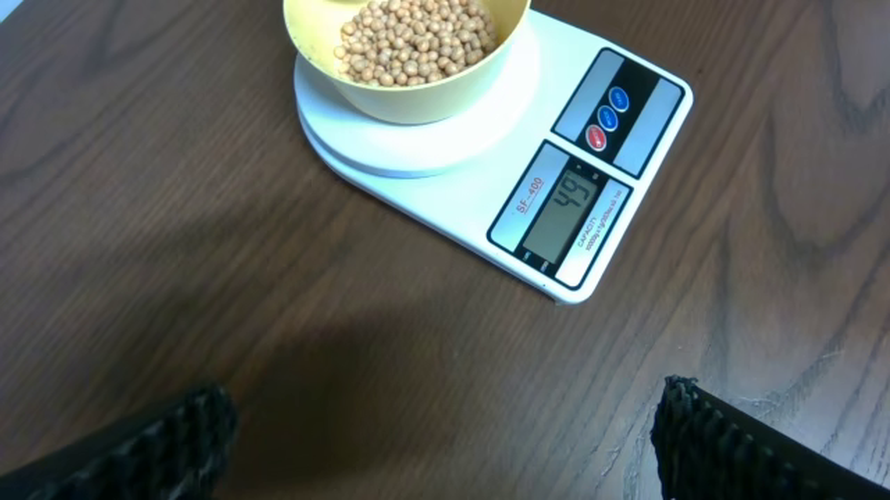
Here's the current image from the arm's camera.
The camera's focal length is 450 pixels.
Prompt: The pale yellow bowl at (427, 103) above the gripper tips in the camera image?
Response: Yes.

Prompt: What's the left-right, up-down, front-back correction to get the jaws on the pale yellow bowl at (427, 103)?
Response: 0.9 cm to the left, then 4.1 cm up, then 15.2 cm forward.

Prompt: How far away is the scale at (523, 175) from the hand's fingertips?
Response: 17.4 cm.

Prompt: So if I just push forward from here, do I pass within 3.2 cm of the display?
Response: No.

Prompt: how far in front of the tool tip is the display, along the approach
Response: 16.1 cm.

